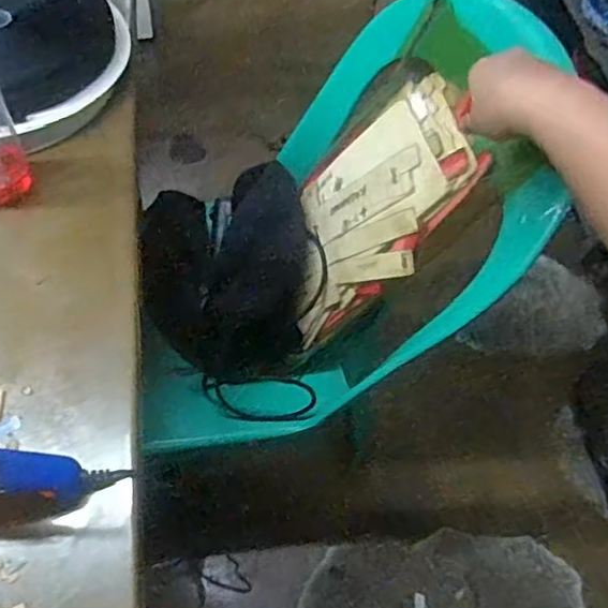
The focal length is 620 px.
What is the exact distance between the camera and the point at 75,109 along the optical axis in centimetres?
55.4

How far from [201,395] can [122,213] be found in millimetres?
304

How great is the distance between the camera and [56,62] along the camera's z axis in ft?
1.897

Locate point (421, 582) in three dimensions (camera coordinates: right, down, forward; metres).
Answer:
(0.187, 0.468, 1.078)

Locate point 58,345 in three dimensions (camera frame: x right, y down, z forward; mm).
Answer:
(-193, 33, 457)

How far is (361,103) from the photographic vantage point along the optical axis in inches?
29.17

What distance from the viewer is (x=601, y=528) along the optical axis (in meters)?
1.179

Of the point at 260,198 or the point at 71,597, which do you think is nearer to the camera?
the point at 71,597

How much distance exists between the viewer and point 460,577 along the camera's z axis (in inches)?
42.95

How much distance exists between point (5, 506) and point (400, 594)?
83.3 cm

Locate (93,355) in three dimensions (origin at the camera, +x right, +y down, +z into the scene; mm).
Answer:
(-163, 40, 455)

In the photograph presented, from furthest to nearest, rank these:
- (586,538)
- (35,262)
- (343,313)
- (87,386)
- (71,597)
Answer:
(586,538) → (343,313) → (35,262) → (87,386) → (71,597)

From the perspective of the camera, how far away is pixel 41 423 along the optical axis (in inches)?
16.66

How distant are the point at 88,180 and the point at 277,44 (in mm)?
1369

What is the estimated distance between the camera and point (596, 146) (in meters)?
0.411

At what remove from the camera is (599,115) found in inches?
16.44

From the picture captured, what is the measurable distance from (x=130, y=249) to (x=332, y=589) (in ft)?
2.565

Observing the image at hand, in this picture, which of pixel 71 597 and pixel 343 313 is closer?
pixel 71 597

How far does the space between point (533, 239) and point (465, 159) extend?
0.424 ft

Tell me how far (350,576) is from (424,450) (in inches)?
10.81

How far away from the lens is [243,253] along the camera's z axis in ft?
2.527

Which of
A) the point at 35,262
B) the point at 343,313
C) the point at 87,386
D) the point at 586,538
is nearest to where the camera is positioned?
the point at 87,386

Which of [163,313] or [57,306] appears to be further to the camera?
[163,313]
